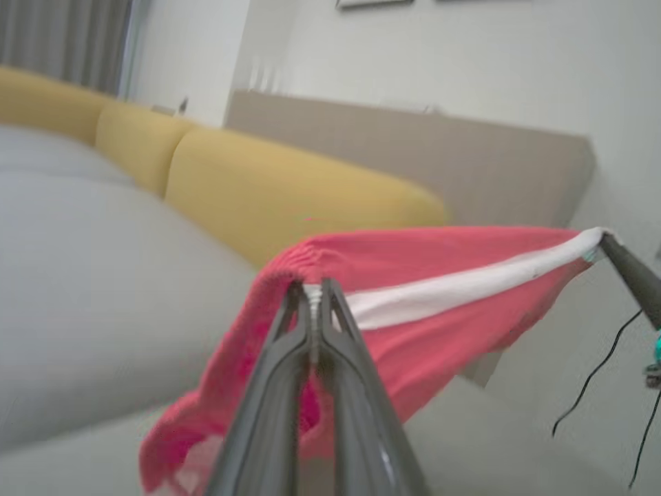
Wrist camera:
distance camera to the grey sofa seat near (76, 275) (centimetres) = 53.9
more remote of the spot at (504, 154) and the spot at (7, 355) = spot at (504, 154)
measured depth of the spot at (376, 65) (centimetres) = 144.1
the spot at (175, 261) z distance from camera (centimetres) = 71.3
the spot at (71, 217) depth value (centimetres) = 76.0
